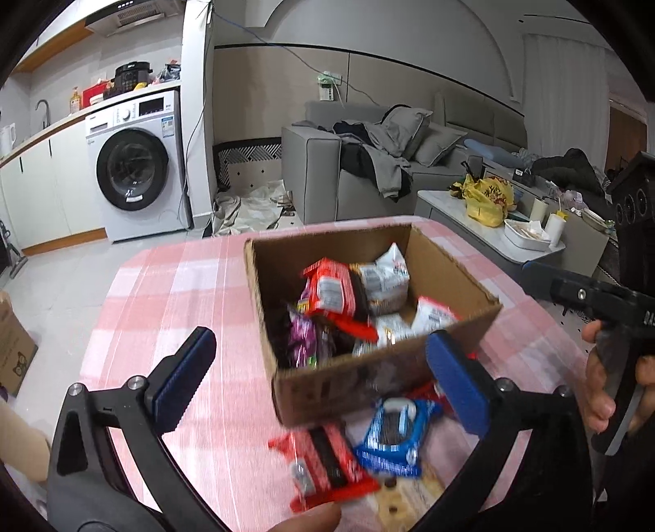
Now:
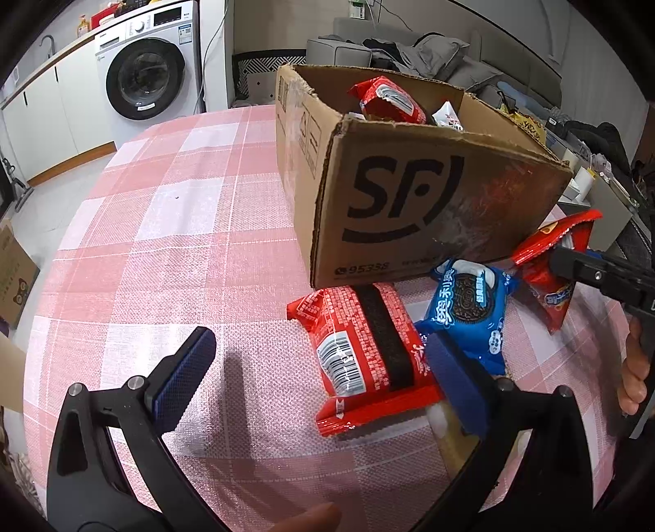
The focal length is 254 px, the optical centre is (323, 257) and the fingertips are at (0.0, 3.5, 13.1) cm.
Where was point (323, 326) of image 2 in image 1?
[291, 453]
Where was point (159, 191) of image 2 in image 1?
[160, 337]
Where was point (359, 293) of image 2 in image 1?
[312, 434]
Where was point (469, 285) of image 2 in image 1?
[394, 420]
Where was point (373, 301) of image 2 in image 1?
[321, 439]
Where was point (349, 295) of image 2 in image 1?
[305, 437]
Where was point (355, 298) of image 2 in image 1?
[309, 439]
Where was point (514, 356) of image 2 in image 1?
[431, 461]
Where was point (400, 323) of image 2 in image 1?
[340, 451]
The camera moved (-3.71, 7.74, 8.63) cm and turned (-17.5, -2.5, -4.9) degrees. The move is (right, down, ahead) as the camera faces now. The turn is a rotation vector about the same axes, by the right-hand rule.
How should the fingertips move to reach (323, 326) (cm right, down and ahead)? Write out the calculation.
In image 1: (291, 453)
Lens distortion: too large to triangulate
Estimated depth ≈ 13.8 cm
Right of the camera = (x − centre x) × depth ÷ focal length = (323 − 323) × 13.8 ÷ 254 = 0.0 cm
Down from the camera = (y − centre y) × depth ÷ focal length = (326 − 257) × 13.8 ÷ 254 = 3.7 cm
From the fingertips = (right, down, depth) − fingertips = (0.0, 3.7, 13.8) − (0.0, 3.5, 13.1) = (0.0, 0.2, 0.7) cm
Would the fingertips close on that exact spot? maybe
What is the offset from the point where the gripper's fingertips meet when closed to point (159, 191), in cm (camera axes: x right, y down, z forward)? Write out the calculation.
In image 1: (160, 337)
Lens distortion: too large to triangulate
Estimated depth ≈ 24.9 cm
Right of the camera ≈ -19.7 cm
Down from the camera ≈ -7.9 cm
From the fingertips = (right, down, depth) − fingertips = (-19.7, -7.9, 24.9) − (0.0, 3.5, 13.1) = (-19.7, -11.4, 11.8) cm
Would the fingertips close on that exact spot? no
